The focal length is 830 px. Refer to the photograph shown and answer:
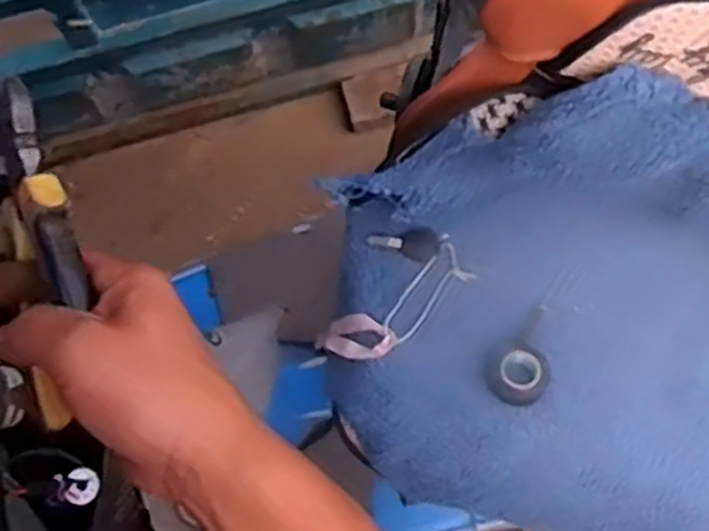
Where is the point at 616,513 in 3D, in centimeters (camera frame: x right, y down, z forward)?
(25.2, 23.9, 79.8)

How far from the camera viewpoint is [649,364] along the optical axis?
0.804 m

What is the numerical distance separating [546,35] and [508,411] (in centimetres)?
36.0

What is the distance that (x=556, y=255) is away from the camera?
82.2 cm

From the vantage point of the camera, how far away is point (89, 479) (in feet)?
1.899

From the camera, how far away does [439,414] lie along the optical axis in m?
0.816

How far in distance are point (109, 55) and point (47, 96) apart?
0.131 m

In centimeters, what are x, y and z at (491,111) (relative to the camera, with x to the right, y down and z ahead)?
(12.0, -13.4, 72.8)

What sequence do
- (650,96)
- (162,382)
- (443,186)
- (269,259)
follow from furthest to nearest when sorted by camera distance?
(269,259), (443,186), (650,96), (162,382)

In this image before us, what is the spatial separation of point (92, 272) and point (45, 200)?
3.5 cm

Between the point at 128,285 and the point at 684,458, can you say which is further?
the point at 684,458

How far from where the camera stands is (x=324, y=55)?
1.422 m

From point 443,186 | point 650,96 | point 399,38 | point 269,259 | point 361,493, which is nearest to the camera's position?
point 650,96

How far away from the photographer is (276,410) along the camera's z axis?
1140 millimetres

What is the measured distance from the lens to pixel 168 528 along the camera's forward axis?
2.559 feet

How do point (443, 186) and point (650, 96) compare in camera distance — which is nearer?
point (650, 96)

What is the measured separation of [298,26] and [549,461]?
835 mm

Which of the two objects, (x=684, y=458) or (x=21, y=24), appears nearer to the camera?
(x=684, y=458)

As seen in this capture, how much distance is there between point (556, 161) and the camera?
0.711 m

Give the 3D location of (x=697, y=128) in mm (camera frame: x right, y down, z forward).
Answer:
(271, -108, 656)

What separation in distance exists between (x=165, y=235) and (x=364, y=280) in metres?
0.721

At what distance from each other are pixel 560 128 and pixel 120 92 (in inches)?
37.26

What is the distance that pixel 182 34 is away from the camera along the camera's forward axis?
129.6 centimetres
